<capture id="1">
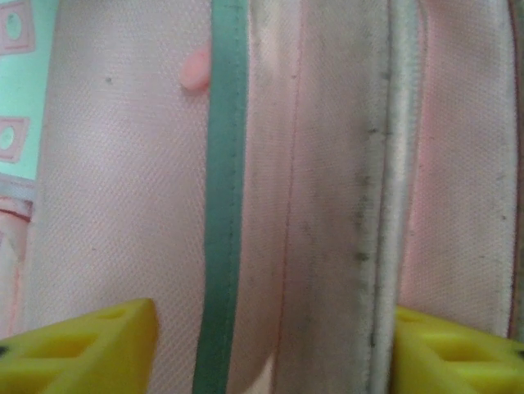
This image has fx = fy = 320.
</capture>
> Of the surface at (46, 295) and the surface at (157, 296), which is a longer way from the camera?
It's the surface at (46, 295).
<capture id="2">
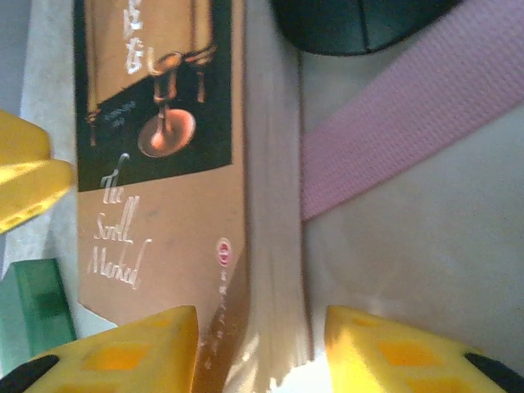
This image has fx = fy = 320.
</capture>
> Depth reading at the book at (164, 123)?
That's 12.0 cm.
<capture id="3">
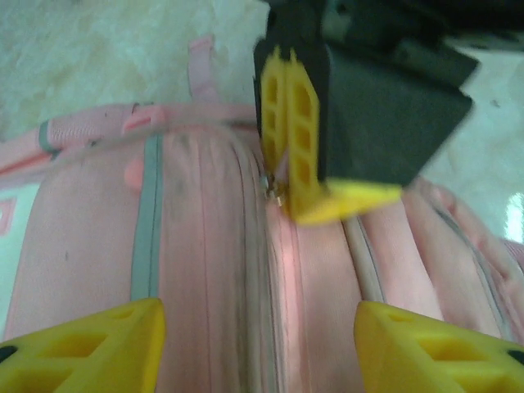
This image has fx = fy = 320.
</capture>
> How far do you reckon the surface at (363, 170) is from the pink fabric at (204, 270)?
I get 7.1 cm.
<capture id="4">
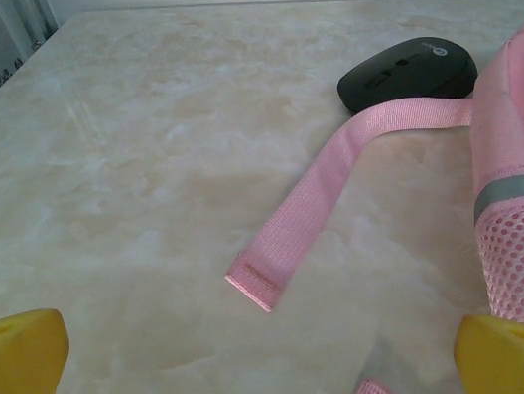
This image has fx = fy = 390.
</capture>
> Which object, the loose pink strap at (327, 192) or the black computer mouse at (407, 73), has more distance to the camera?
That's the black computer mouse.
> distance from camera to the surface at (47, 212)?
Somewhere near 22.4 cm.
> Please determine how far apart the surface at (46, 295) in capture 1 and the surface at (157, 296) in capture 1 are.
About 5.7 cm, straight-line.
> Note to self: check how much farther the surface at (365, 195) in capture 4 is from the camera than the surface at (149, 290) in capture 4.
Depth difference is 3.1 cm.
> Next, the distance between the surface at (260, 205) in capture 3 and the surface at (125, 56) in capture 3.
32.8 cm
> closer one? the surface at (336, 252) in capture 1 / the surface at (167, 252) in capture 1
The closer one is the surface at (336, 252) in capture 1.
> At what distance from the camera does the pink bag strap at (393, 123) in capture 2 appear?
The pink bag strap at (393, 123) in capture 2 sits about 8.5 cm away.
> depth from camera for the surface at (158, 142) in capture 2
Looks like 12.2 cm.
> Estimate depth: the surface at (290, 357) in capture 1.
Estimated at 8.9 cm.
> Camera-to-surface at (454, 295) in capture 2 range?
It's 7.7 cm away.
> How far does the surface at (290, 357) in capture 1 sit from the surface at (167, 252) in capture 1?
About 5.1 cm apart.
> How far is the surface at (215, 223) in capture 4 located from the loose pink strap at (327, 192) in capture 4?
My estimate is 6.4 cm.
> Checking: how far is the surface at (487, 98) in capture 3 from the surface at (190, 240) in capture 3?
About 24.1 cm.
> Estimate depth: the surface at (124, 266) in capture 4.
Looks like 19.4 cm.
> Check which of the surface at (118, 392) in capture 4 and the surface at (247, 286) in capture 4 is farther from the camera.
I'd go with the surface at (247, 286) in capture 4.
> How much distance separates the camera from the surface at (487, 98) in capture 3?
Estimated at 23.5 cm.
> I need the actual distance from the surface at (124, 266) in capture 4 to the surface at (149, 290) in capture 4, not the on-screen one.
2.1 cm
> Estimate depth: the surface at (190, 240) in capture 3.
Approximately 13.2 cm.
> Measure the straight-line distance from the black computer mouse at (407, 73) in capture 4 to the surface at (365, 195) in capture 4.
Around 9.4 cm.
